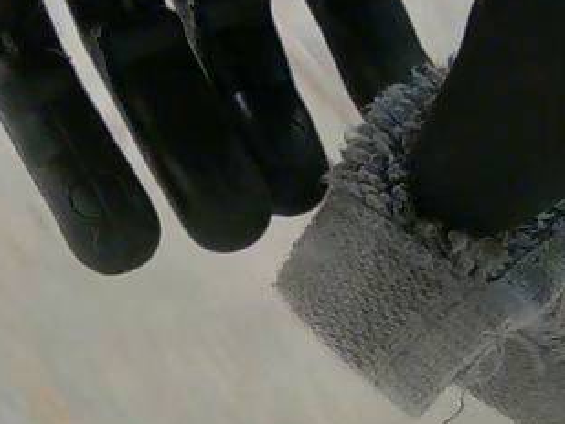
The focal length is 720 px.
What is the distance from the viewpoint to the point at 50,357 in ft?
1.91

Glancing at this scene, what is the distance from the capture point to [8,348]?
0.59 metres

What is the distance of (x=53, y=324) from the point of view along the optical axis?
1.949ft

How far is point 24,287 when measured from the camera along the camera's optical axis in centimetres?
61.0

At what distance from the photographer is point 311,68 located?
660 mm

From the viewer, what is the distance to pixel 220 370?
0.56 m

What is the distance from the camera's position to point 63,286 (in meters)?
0.61

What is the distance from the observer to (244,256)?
0.60m

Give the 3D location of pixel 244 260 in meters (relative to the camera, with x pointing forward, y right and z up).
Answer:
(0.596, -0.031, -0.041)

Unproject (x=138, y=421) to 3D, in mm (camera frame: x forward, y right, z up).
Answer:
(555, -112, -163)

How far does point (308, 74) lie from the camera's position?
659mm

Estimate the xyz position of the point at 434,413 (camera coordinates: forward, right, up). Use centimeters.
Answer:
(53.1, 11.5, -15.3)
